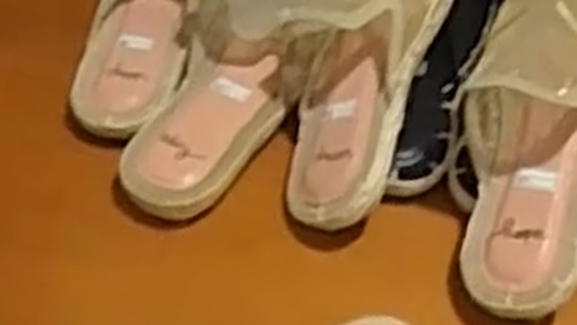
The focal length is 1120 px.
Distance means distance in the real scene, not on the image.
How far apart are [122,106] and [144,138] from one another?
41 millimetres

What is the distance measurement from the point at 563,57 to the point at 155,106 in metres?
0.253

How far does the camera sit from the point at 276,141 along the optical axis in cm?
73.5

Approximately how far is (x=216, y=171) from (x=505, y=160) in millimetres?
171

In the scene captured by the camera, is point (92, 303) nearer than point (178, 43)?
Yes

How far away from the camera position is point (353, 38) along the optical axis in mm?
724

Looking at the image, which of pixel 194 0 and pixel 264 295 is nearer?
pixel 264 295

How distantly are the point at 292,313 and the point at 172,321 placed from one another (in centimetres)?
7.0

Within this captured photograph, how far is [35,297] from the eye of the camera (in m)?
0.644

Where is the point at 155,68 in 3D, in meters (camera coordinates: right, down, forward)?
(-0.088, -0.062, 0.738)

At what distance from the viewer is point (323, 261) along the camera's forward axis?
26.84 inches

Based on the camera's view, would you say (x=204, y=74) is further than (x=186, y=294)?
Yes

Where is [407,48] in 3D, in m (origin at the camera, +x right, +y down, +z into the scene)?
(0.071, -0.069, 0.685)

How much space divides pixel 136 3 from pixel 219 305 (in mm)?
239

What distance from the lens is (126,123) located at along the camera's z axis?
721 mm

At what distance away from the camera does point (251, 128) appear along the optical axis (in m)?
0.711

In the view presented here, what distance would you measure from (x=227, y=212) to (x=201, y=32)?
0.131 metres

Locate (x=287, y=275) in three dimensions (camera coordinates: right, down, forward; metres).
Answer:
(-0.001, 0.067, 0.675)

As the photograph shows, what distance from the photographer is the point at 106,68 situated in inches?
29.01

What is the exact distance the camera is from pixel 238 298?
66.3 centimetres

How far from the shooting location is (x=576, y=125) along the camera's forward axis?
2.165ft
